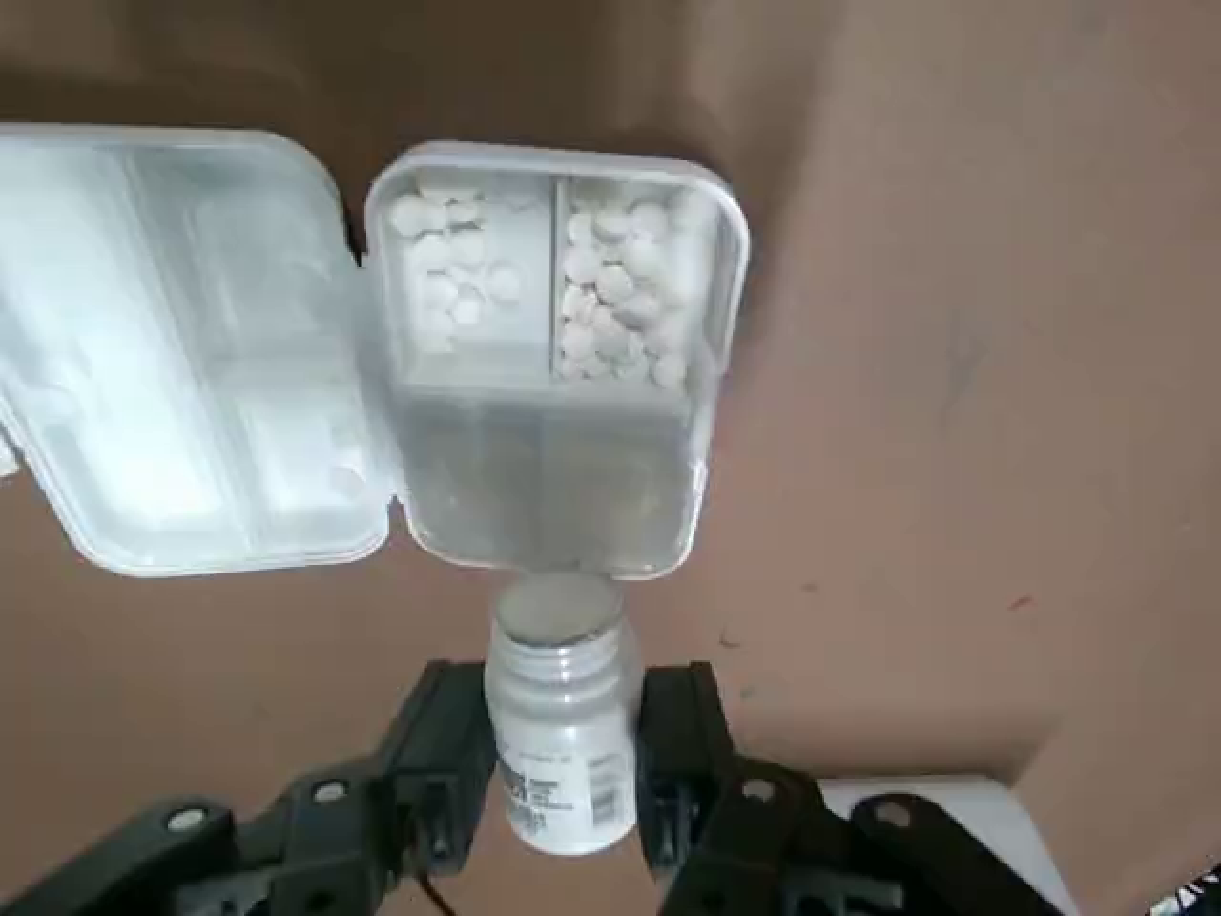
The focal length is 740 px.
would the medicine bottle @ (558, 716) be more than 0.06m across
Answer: no
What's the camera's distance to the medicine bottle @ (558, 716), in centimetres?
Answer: approximately 12.1cm
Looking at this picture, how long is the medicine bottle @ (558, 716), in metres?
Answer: approximately 0.053m
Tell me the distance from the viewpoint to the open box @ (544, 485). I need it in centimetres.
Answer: approximately 18.4cm
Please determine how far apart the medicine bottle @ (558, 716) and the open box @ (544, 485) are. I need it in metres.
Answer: approximately 0.074m
